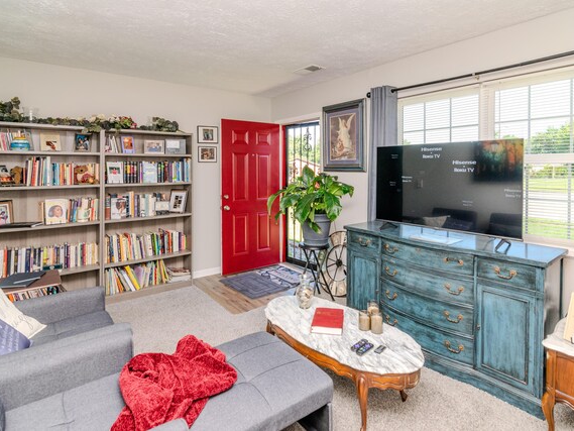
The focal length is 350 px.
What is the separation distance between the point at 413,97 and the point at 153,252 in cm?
333

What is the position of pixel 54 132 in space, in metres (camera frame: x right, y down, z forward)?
(-2.39, -0.85, 3.76)

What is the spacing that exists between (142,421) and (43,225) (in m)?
2.98

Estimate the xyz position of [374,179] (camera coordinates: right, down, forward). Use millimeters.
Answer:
(894, -369, 3563)

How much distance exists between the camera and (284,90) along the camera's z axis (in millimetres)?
4787

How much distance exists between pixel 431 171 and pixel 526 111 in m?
0.82

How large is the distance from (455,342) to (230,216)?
3260 mm

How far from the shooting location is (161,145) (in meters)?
4.30

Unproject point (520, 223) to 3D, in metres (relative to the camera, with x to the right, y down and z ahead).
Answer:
(1.51, 0.05, 2.23)

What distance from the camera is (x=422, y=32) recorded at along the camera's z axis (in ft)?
9.08

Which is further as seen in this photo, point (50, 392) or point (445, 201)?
point (445, 201)

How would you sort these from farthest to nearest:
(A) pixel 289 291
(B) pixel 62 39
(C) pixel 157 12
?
(A) pixel 289 291
(B) pixel 62 39
(C) pixel 157 12

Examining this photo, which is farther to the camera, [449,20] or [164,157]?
[164,157]

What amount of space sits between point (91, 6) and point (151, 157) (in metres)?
2.10

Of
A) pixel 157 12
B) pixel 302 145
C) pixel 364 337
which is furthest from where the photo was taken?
pixel 302 145

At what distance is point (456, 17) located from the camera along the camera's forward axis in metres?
2.49

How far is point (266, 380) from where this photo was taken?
66.1 inches

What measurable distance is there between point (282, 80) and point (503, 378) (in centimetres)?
364

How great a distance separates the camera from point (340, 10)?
2.42 m

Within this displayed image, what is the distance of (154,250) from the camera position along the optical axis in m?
4.26

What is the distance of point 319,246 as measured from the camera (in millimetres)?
3678

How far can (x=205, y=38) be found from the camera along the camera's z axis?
295 centimetres
